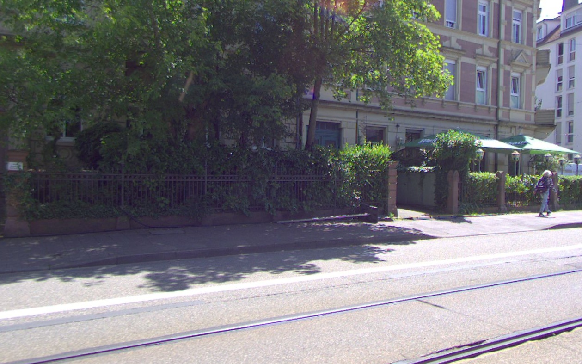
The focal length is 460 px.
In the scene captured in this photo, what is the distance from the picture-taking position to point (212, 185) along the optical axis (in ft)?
37.4

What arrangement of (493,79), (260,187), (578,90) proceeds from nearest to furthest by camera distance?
(260,187) < (493,79) < (578,90)

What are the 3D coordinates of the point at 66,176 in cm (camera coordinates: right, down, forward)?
(-478, -11, 962)

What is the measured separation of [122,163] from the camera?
10219 mm

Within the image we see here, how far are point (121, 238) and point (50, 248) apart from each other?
52.3 inches

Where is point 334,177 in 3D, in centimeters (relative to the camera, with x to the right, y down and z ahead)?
(126, -12, 1309)

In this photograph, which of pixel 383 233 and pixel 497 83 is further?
pixel 497 83

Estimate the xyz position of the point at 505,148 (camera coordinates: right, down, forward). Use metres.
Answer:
(11.33, -1.71, 24.18)

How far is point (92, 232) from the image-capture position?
968 centimetres

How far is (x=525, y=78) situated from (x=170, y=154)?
24.4m

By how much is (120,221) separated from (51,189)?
5.12 ft

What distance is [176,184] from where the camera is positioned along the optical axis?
36.1ft

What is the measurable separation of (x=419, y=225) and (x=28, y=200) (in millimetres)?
9675

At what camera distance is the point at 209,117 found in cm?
1169

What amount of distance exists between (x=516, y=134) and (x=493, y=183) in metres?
7.50

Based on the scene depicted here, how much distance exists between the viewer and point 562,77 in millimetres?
47427

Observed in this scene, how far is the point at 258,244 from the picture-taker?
9.01 m

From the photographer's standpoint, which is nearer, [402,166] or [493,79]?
[402,166]

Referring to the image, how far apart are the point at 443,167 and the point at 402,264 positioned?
31.0 ft

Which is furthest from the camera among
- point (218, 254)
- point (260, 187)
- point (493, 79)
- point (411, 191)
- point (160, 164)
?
point (493, 79)

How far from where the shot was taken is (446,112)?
24.1 metres

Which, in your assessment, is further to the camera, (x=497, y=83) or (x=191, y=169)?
(x=497, y=83)

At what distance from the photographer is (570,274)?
6.99 metres
